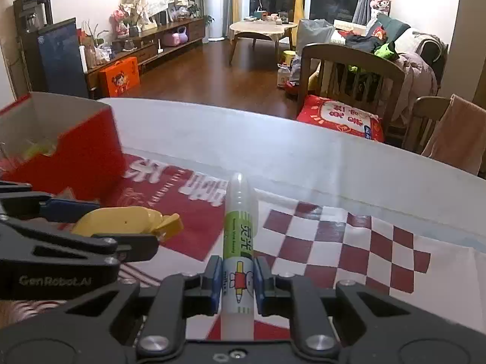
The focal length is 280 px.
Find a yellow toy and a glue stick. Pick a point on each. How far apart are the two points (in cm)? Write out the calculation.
Yellow toy: pixel (115, 219), depth ≈ 19.1 cm
Glue stick: pixel (239, 222), depth ≈ 14.2 cm
Difference across the image ≈ 9.0 cm
Depth difference = 19.1 − 14.2 = 4.9 cm
Distance = √(difference across the image² + depth difference²) = √(9.0² + 4.9²) = 10.2 cm
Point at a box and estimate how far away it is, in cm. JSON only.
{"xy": [119, 76], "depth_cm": 233.5}
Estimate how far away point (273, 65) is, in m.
3.07
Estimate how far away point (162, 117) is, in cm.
51.2
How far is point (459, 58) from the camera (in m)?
1.23
